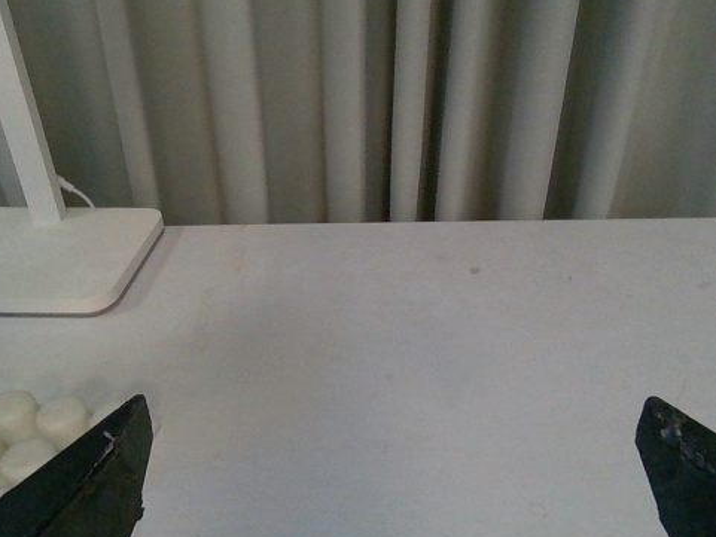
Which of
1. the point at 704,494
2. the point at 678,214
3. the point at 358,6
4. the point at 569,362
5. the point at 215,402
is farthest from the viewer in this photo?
the point at 678,214

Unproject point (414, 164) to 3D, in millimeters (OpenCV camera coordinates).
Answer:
(53, -99, 570)

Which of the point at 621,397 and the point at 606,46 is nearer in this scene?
the point at 621,397

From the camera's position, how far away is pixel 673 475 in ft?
0.299

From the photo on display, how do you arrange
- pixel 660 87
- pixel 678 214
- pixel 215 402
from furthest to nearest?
pixel 678 214 > pixel 660 87 > pixel 215 402

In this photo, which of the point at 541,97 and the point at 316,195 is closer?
the point at 541,97

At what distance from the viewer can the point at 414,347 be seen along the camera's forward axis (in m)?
0.404

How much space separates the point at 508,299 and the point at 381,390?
14.4cm

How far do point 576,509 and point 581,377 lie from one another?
10.4cm

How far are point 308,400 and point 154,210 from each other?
0.917 ft

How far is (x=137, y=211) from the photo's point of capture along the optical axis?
0.540 m

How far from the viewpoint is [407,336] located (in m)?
0.413

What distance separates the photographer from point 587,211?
0.596m

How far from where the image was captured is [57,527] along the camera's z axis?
69mm

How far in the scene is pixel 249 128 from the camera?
1.825 ft

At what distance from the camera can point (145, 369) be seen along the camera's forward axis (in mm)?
379

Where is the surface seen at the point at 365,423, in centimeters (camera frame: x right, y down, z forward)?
(0.4, 9.0, 34.2)

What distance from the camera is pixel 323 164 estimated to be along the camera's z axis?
609 mm

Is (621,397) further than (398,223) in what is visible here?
No

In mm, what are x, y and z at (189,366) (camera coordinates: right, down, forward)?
(-110, 64, 383)

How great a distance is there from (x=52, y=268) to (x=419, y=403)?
0.998 feet

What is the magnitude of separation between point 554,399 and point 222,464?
0.198m

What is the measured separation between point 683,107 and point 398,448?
0.468 m
